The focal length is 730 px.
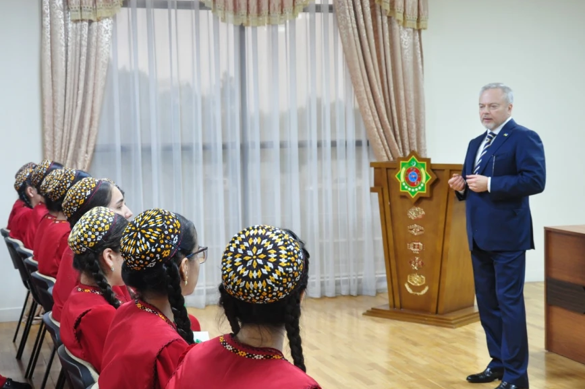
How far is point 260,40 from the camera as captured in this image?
622 centimetres

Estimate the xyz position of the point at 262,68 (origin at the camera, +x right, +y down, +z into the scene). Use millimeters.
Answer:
(-253, -1077, 6240)

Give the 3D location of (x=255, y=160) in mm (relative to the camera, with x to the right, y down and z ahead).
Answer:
(-317, -288, 6240)

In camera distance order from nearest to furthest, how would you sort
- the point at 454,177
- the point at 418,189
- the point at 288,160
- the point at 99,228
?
the point at 99,228 → the point at 454,177 → the point at 418,189 → the point at 288,160

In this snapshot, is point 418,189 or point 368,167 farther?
point 368,167

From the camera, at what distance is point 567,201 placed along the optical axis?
7064mm

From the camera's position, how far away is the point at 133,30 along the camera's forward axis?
5879 millimetres

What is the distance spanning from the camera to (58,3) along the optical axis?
561 cm

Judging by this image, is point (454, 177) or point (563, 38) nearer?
point (454, 177)

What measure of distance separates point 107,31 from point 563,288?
384 cm

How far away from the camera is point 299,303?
5.05 ft

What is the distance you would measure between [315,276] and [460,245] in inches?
59.9

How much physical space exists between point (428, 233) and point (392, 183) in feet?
1.58

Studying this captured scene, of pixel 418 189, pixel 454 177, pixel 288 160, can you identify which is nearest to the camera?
pixel 454 177

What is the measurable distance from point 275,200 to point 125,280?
425 cm

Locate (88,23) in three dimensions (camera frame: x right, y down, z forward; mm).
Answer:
(-1598, -1339, 5725)

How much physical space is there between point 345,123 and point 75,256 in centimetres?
420

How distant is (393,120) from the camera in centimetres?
642

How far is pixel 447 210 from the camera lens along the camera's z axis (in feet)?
17.1

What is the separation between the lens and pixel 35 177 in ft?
16.2

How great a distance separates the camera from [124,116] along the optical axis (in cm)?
595

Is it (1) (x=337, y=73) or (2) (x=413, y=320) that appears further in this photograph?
(1) (x=337, y=73)

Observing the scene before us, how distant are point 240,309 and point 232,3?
4.92 meters
